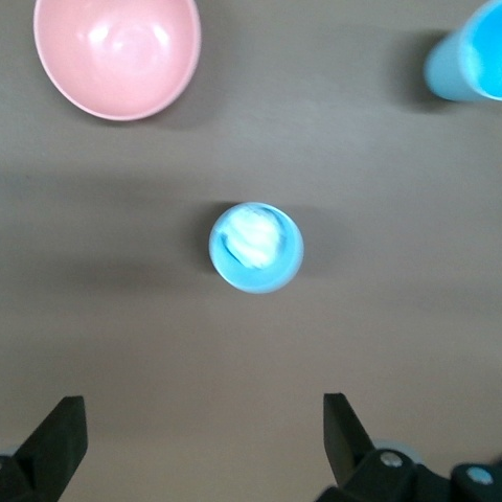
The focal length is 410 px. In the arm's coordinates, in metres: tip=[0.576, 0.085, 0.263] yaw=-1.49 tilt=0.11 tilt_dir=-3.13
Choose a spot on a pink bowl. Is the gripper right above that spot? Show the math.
Pink bowl: pixel (119, 56)
Where the gripper would land: (220, 258)
Offset right in the image ≈ -0.089 m
Offset up in the image ≈ 0.187 m
Image right, in the arm's axes = (cos(yaw), sin(yaw)) = (cos(-1.49), sin(-1.49)) = (0.081, -0.997)
Image up, in the arm's axes = (-sin(yaw), cos(yaw)) = (0.997, 0.081)
Move = offset right × image right + offset up × image up = -0.089 × (0.081, -0.997) + 0.187 × (0.997, 0.081) = (0.179, 0.104) m
Target = tip + move = (0.576, 0.085) + (0.179, 0.104) = (0.755, 0.189) m
Distance to move = √(0.179² + 0.104²) = 0.207 m
Lined up (within 0.02 m)? 0.207 ≥ 0.02, so no
